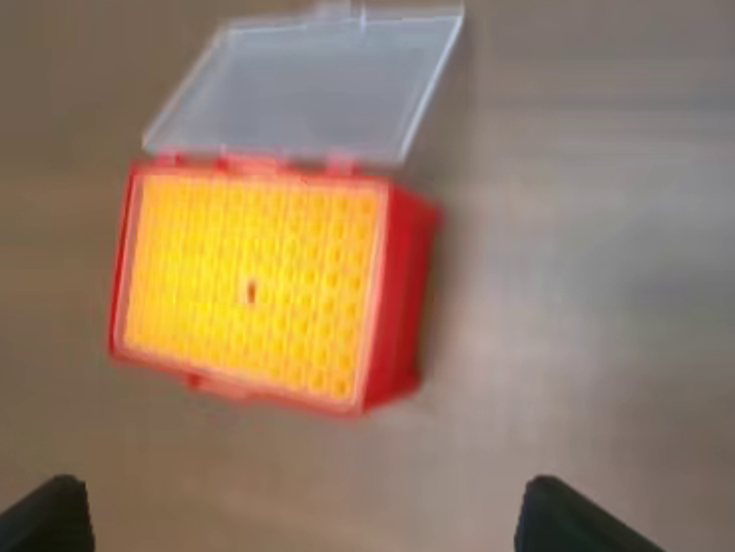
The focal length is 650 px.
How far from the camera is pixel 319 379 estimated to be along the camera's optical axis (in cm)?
23.2

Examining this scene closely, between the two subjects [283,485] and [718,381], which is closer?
[718,381]

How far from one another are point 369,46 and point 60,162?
20.3 centimetres

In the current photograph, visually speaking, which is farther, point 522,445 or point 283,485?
point 283,485

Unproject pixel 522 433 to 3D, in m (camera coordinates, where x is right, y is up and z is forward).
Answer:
(0.059, -0.061, 0.258)

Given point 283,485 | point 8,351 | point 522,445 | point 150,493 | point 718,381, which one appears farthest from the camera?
point 8,351

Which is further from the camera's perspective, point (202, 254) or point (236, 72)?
point (236, 72)

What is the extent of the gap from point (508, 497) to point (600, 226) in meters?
0.109

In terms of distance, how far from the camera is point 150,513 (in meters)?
0.332

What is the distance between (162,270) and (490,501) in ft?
0.528

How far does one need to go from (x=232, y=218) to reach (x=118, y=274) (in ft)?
0.207

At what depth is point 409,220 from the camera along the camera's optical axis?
24.5 cm

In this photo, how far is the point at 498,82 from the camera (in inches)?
10.55

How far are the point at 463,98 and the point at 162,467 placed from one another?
23.3 cm

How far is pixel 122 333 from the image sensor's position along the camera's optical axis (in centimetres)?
26.8

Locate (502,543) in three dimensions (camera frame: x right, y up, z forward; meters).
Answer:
(0.052, -0.104, 0.259)

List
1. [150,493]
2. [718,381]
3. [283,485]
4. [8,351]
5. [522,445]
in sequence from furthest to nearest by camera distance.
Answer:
[8,351]
[150,493]
[283,485]
[522,445]
[718,381]

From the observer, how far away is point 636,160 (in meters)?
0.247

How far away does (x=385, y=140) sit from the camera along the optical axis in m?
0.278

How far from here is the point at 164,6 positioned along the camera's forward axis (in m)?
0.344

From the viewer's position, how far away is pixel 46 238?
37.4 centimetres

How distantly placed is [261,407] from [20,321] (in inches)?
7.13

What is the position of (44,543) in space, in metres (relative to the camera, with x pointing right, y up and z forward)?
(-0.043, -0.036, 0.082)
